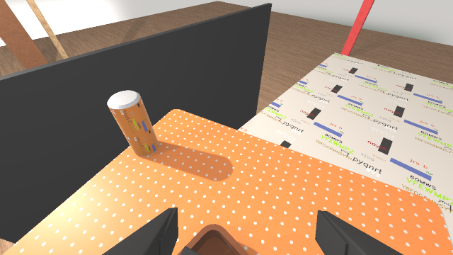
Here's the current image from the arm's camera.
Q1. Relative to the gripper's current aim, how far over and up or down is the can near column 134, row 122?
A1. left 0.17m, up 0.02m

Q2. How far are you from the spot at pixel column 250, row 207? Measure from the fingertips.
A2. about 0.24m

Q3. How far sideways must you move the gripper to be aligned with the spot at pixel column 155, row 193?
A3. left 0.14m

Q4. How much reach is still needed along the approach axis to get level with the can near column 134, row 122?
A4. about 0.24m

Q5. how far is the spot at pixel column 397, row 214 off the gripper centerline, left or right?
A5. right 0.27m

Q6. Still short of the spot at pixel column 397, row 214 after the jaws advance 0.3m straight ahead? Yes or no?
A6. no

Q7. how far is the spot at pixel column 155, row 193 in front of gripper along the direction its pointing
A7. about 0.23m

